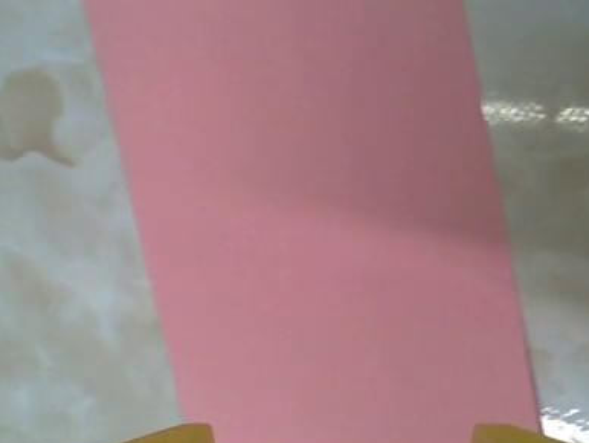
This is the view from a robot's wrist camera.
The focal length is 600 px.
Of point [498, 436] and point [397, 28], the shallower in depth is point [498, 436].
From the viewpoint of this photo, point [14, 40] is 17.5 centimetres away.
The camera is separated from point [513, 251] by 11.6 centimetres.
